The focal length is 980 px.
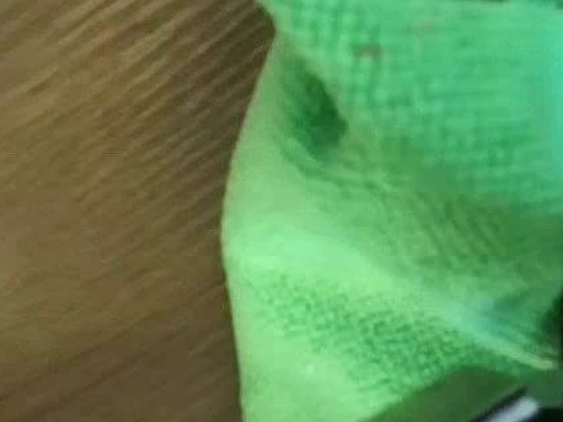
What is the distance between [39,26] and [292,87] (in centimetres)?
6.1

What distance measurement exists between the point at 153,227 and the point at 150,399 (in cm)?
4.4

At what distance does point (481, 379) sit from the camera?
12.5cm

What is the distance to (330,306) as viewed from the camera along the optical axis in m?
0.17

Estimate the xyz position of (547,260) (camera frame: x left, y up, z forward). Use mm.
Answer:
(-42, -8, 151)

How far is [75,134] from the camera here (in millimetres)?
210

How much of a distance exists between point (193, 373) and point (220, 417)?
0.01 m

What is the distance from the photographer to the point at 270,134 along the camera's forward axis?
0.17 metres

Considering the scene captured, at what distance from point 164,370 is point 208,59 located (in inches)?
2.87

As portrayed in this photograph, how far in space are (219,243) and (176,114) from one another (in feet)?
0.10

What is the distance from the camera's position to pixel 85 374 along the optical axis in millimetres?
233

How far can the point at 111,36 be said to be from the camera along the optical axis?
20.2 centimetres

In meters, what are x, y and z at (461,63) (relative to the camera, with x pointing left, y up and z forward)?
(-0.026, 0.021, 0.141)

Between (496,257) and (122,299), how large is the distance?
0.10 m

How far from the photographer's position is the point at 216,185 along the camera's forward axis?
0.21 metres

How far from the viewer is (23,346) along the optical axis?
23.1cm

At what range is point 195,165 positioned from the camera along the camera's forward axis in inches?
8.27

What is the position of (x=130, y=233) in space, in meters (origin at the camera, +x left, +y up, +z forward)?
(0.031, -0.005, 0.218)
